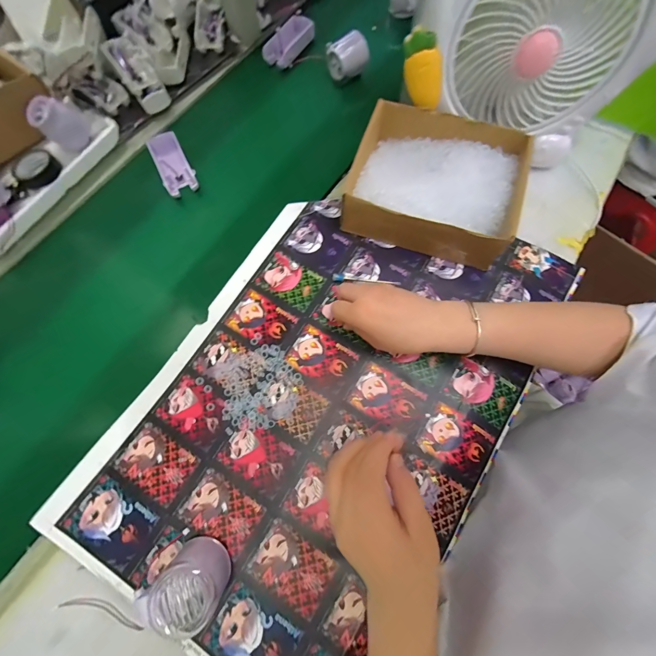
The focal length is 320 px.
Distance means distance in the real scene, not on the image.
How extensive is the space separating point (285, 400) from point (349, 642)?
23.6cm

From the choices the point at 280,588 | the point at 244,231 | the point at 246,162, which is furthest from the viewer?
the point at 244,231

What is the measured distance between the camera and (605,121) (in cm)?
47.8

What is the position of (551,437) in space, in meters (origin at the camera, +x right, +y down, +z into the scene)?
(0.223, 0.110, 0.315)

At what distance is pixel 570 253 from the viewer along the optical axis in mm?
420

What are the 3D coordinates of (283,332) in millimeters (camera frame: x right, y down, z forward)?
(-57, 6, 403)

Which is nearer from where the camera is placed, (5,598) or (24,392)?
(5,598)

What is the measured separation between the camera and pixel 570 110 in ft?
1.314

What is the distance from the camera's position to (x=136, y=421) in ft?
1.201

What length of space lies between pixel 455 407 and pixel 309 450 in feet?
0.575

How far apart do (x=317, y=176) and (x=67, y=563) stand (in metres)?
0.705

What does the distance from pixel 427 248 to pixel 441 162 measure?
12.0 centimetres

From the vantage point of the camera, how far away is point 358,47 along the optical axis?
0.511m

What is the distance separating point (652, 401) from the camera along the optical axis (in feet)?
0.861

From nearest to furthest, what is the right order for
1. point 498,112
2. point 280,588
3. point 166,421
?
point 280,588 < point 166,421 < point 498,112

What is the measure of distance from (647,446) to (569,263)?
272 mm

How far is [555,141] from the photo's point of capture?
1.407 feet

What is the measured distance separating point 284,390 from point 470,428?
8.56 inches

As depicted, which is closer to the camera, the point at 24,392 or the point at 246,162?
the point at 24,392

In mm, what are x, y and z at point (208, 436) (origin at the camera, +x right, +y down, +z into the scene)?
(-138, 126, 365)

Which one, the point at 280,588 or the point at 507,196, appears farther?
the point at 507,196

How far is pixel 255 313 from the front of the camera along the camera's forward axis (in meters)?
0.411

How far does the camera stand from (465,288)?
1.369 feet
